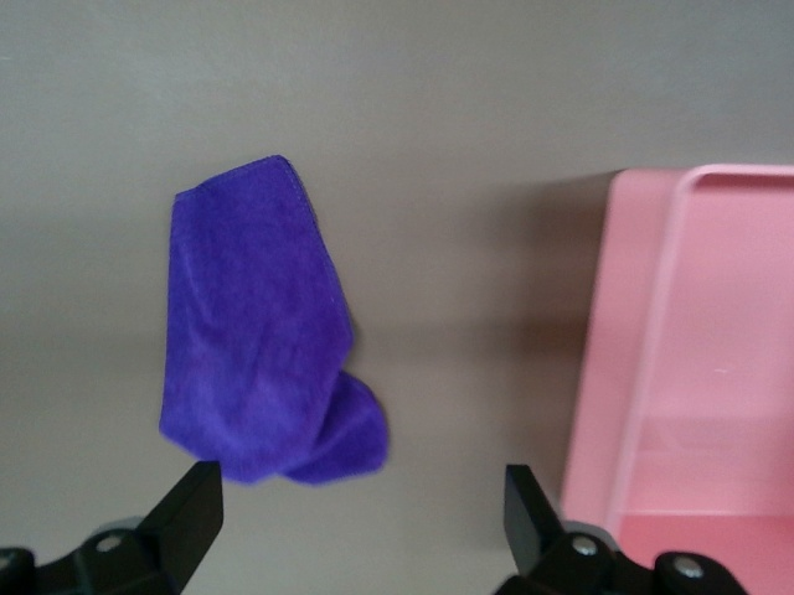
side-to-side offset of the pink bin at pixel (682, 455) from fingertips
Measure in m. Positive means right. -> 0.253
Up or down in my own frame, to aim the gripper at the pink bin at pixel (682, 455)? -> down
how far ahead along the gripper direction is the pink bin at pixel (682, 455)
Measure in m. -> 0.228
